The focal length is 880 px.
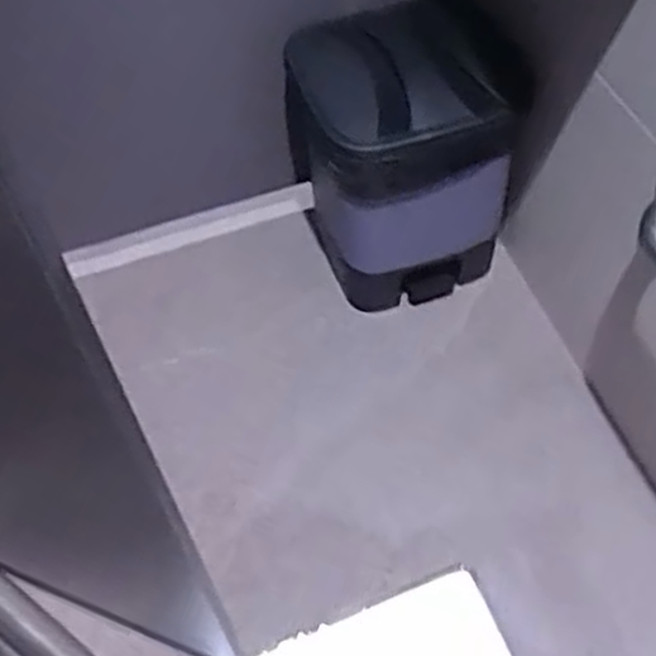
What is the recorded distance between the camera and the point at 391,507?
1.091m

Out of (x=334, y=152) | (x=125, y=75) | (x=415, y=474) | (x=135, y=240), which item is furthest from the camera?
(x=125, y=75)

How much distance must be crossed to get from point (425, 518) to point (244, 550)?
0.704 feet

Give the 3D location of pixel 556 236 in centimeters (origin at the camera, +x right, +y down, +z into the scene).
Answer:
(30.5, -12.2, 114.4)

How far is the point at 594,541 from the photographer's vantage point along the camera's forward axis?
103.6 cm

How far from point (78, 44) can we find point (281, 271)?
1.717ft

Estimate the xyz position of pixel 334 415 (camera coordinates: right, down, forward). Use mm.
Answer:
(10, 111, 1168)

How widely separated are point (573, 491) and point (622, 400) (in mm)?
128

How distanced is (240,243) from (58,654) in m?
0.882

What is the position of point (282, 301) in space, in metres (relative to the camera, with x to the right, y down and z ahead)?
(-0.063, -0.040, 1.254)

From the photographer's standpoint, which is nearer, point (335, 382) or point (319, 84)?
point (319, 84)

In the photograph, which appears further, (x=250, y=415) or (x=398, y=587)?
(x=250, y=415)

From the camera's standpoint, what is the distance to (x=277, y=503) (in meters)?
1.094

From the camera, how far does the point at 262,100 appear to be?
1.371m

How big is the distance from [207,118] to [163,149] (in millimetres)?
110

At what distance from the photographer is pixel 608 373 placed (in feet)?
3.642

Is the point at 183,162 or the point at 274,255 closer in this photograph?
the point at 274,255

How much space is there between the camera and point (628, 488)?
41.95 inches

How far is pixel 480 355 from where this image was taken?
1.196m

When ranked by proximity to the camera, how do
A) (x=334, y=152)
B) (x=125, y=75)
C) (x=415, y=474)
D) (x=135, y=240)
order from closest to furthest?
(x=334, y=152), (x=415, y=474), (x=135, y=240), (x=125, y=75)

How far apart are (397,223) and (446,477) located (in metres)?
0.323

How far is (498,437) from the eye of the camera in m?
1.127

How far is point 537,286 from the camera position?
3.956ft
